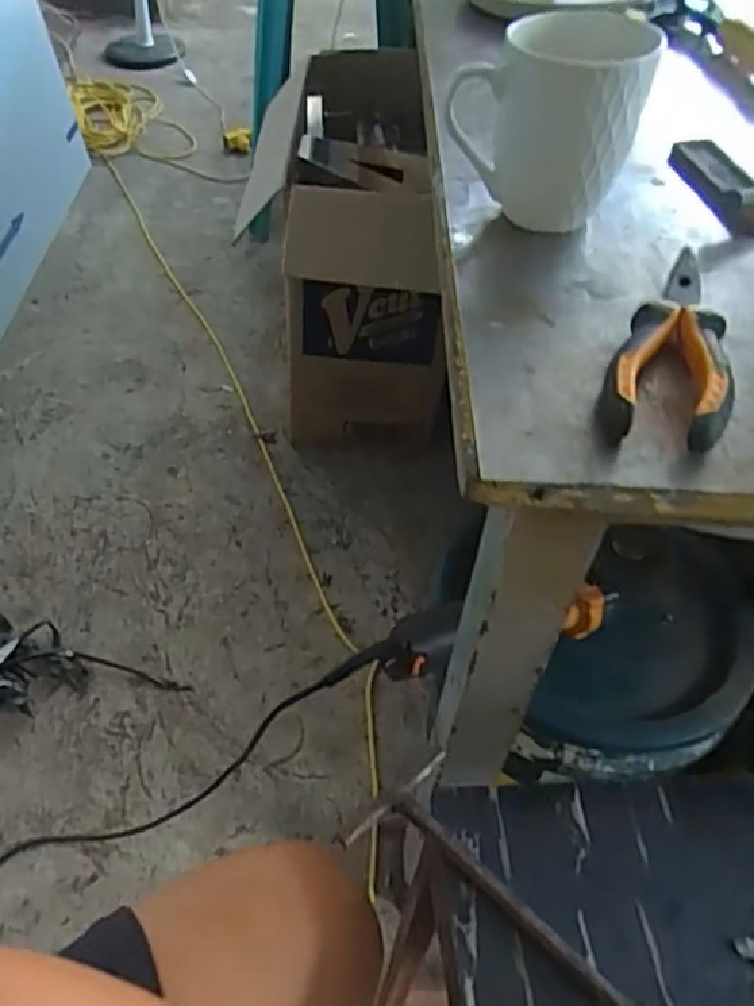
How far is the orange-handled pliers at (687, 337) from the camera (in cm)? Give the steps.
Edge pixels: (682, 248), (619, 445)
Physical size across the view ≈ 10.3 cm
Size in the image = √((682 − 619)² + (445 − 248)²) = 207 px
Focal length ≈ 800 px
Depth = focal length × physical size ÷ size in the image = 800 × 10.3 ÷ 207 = 39.8 cm
